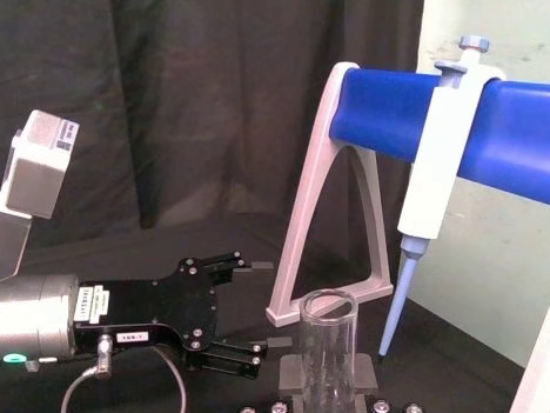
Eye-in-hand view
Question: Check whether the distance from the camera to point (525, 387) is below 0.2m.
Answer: No

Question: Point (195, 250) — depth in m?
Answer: 0.698m

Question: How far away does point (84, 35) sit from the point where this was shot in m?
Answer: 0.633m

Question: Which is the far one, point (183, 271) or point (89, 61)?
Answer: Point (89, 61)

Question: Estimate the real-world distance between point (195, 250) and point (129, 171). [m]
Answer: 0.162m

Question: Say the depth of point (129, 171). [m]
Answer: 0.725m

